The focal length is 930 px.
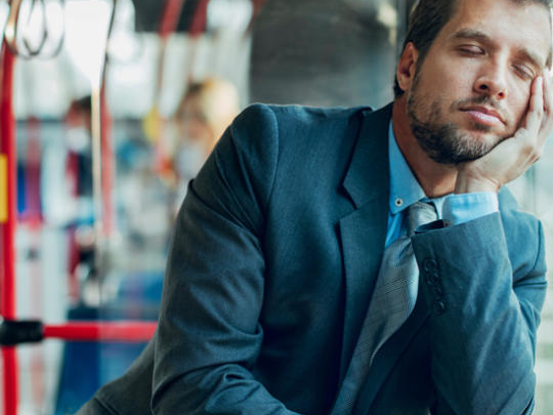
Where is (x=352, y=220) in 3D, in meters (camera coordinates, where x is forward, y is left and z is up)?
(1.16, -0.10, -0.02)

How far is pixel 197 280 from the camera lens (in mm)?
1134

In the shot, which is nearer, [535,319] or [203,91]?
[535,319]

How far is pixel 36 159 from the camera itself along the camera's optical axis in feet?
22.5

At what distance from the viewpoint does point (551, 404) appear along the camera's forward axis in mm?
1340

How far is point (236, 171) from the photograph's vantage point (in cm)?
118

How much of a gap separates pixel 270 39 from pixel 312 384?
1.01 metres

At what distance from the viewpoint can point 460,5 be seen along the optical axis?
1052mm

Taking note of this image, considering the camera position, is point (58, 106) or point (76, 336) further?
point (58, 106)

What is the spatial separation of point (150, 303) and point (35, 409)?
2.47m

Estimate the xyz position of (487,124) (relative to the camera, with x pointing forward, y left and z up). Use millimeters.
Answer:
(1045, -240, 94)

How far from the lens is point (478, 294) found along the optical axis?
41.9 inches

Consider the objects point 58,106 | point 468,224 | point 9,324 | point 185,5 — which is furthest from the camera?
point 58,106

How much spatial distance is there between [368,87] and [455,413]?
943 mm

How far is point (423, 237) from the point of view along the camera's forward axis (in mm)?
1070

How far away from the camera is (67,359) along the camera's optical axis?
8.81 feet

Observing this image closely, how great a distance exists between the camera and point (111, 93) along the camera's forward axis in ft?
9.77

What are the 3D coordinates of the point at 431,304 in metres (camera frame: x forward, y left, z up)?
(1.08, -0.18, -0.11)

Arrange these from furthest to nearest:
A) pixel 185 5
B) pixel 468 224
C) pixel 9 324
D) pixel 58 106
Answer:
pixel 58 106
pixel 185 5
pixel 9 324
pixel 468 224

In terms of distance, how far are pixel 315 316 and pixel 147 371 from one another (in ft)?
1.03

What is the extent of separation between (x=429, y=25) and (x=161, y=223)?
237cm

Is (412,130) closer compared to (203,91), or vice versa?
(412,130)

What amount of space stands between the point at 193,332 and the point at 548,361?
51 cm
